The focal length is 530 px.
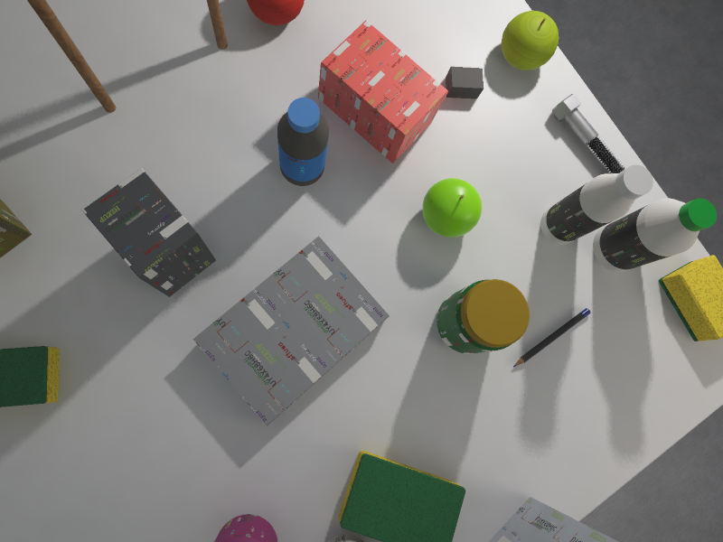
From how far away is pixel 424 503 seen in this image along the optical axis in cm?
53.6

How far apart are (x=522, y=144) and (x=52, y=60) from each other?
22.36 inches

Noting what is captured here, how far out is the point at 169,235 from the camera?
0.47 metres

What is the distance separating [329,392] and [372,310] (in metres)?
0.10

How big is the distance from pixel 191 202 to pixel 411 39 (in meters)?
0.34

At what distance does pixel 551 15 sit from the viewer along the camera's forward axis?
4.992 feet

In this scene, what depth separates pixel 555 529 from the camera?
1.624 feet

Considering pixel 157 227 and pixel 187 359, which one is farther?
pixel 187 359

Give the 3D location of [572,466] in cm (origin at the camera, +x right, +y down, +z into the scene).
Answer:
(23.6, 21.9, 59.2)

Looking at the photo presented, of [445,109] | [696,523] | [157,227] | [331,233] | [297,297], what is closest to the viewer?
[157,227]

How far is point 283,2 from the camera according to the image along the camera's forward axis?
604 millimetres

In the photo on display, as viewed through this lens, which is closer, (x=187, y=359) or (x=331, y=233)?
(x=187, y=359)

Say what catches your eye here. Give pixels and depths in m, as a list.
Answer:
- sponge [698,297]: 0.608 m
- pencil [553,337]: 0.611 m
- bottle [595,204]: 0.536 m

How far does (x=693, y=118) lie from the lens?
1.51 m

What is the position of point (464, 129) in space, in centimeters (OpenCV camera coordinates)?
(12.9, -17.6, 65.8)

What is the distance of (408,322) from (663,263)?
332 millimetres

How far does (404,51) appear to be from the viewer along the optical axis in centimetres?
66.9

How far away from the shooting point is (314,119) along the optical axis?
499 millimetres
